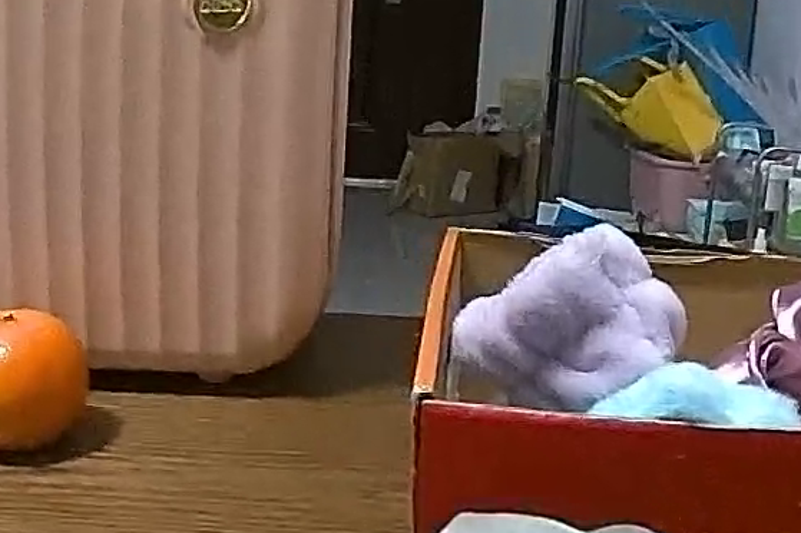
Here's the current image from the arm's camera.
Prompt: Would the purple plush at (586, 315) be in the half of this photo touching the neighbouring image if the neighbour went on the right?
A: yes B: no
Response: A

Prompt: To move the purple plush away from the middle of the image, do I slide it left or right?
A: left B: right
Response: B

